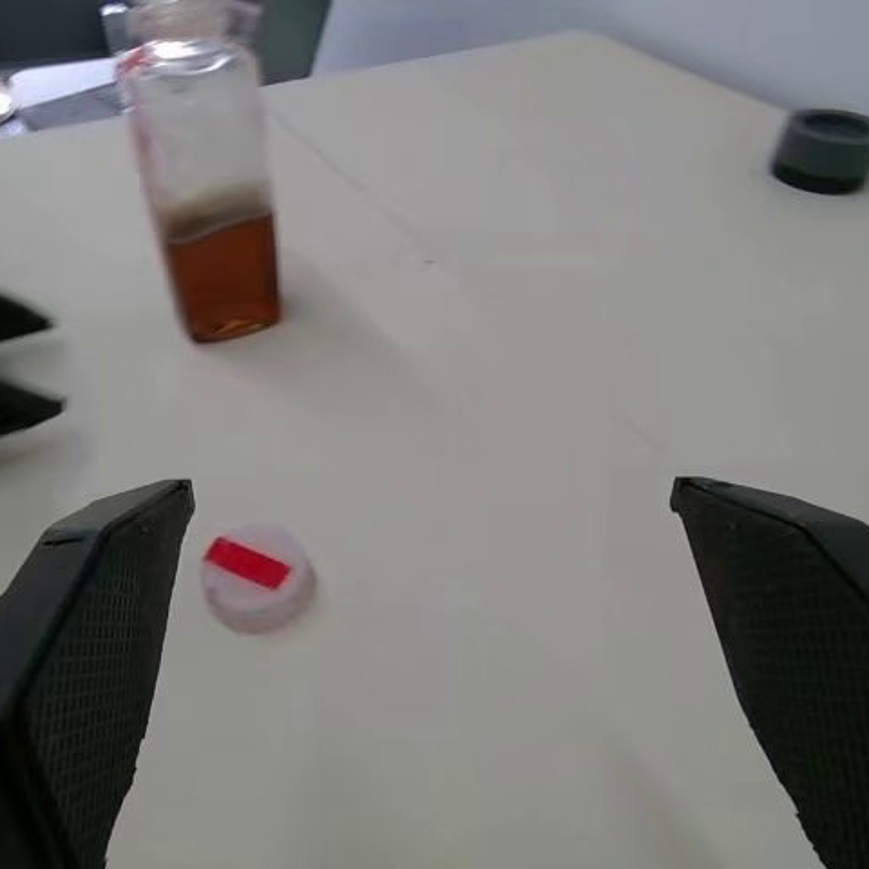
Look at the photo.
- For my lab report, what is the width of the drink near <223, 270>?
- 54 millimetres
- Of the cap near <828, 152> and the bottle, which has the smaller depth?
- The bottle
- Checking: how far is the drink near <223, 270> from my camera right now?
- 365 millimetres
